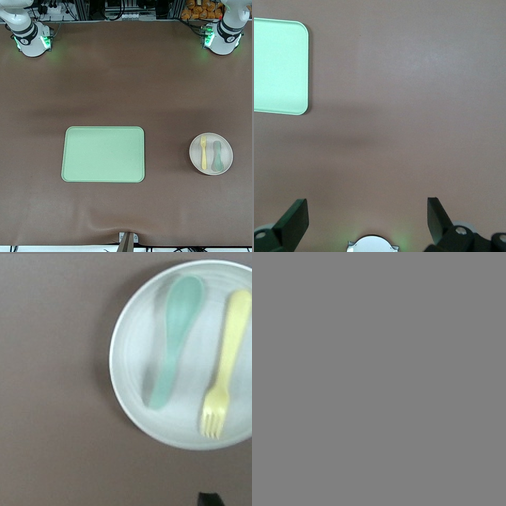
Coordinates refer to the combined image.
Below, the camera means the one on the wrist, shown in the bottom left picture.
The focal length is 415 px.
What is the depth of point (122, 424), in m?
0.464
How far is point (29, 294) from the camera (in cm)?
42.6
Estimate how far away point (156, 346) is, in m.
0.441
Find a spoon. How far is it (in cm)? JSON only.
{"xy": [172, 341], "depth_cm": 43.2}
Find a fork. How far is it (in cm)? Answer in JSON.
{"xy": [227, 361], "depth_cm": 44.0}
